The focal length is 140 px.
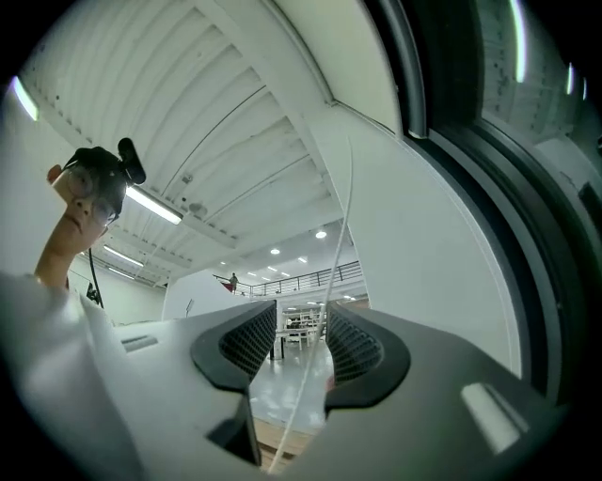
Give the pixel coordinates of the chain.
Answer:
(327, 292)

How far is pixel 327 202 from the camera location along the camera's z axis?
171.0 cm

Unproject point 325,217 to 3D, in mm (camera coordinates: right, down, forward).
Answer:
(306, -213, 1700)

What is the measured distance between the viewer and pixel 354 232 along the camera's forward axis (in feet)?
0.837

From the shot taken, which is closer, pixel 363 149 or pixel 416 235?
pixel 416 235

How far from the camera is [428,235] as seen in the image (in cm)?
18.1

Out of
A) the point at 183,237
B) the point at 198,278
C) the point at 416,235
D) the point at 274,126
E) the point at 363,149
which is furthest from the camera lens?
the point at 198,278

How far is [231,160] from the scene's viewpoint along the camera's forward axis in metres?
1.187

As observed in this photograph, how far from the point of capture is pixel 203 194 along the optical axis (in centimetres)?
147.8

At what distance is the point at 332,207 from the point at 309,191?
336 millimetres

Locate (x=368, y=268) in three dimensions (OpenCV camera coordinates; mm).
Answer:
(110, 55, 215)

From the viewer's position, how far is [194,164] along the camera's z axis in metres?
1.139

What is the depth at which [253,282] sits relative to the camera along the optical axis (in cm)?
530.1

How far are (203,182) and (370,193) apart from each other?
169.6 centimetres

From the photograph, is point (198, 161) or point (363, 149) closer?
point (363, 149)

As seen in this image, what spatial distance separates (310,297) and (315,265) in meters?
1.225

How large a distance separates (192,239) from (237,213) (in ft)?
4.090

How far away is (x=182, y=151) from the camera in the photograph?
3.244 ft
